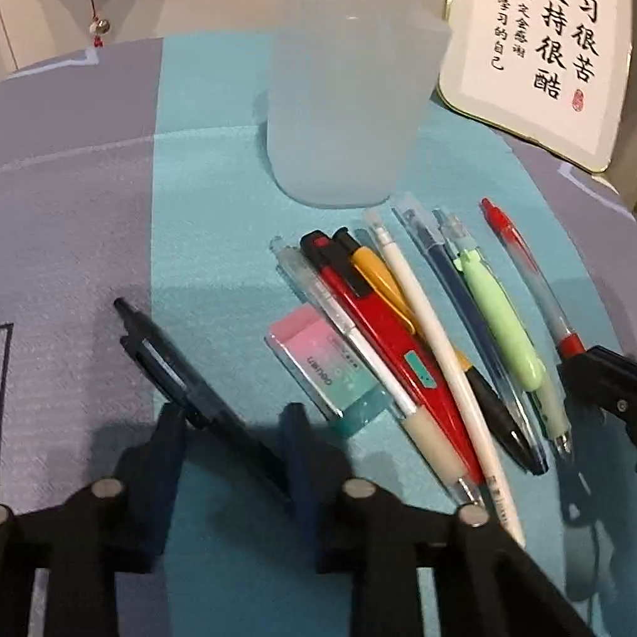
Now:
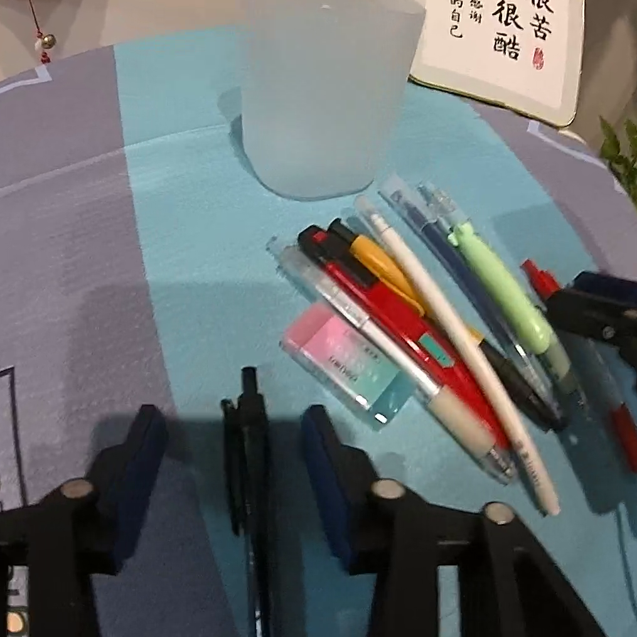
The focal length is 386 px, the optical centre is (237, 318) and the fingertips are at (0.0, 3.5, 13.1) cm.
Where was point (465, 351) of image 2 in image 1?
[450, 375]
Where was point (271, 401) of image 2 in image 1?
[246, 391]
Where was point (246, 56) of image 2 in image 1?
[274, 63]
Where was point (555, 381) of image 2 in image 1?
[543, 423]
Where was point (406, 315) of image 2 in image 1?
[396, 330]
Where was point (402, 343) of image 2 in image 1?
[386, 357]
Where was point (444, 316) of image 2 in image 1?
[434, 338]
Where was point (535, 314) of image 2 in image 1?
[530, 350]
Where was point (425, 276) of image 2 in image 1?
[421, 295]
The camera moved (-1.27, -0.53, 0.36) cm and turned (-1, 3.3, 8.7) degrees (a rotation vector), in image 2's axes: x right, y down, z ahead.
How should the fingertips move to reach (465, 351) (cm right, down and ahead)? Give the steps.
Same point in image 1: (450, 375)
Lens distortion: too large to triangulate
Depth ≈ 12.5 cm
Right of the camera ≈ 8.5 cm
Down from the camera ≈ 1.2 cm
Offset = (right, down, depth) − fingertips = (8.5, 1.2, 12.5) − (0.0, 3.5, 13.1) = (8.5, -2.3, -0.6) cm
Would closing now pinch that exact spot? no
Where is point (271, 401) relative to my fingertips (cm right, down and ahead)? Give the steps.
Same point in image 1: (246, 391)
Lens distortion: small
Without the rotation = (246, 391) rotated by (1, -3.3, -8.7) degrees = (234, 384)
Parallax in x = 234 − 271 = -37 px
Pixels from centre = 234 − 237 = -3 px
Depth = (focal length × move right − pixels from centre × move ahead) ÷ parallax = (386 × (-1.27) − (-3) × 0.36) ÷ (-37) = (-490.22 − (-1.08)) ÷ (-37) = -489.14 ÷ (-37) = 13.2 cm
Right of the camera = (x − centre x) × depth ÷ focal length = (271 − 237) × 13.2 ÷ 386 = 1.2 cm
Down from the camera = (y − centre y) × depth ÷ focal length = (401 − 318) × 13.2 ÷ 386 = 2.8 cm
Offset = (right, down, depth) − fingertips = (1.2, 2.8, 13.2) − (0.0, 3.5, 13.1) = (1.2, -0.7, 0.1) cm
Would closing now pinch that exact spot? yes
